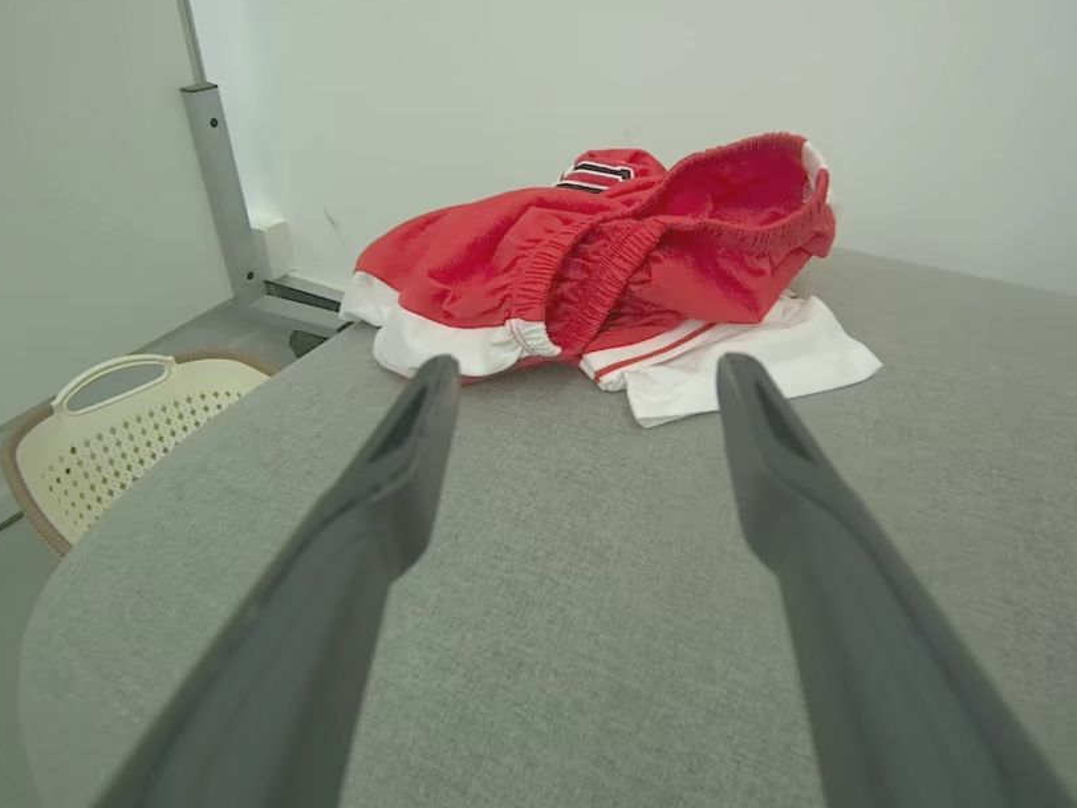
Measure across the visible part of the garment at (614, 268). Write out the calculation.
Real span: about 28.4 cm
Edge pixels: (345, 294), (828, 249)
Span in pixels = sqrt((828 - 345)^2 + (294 - 249)^2) = 485 px
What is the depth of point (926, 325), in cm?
37.9
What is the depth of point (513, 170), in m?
0.79
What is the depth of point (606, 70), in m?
0.69
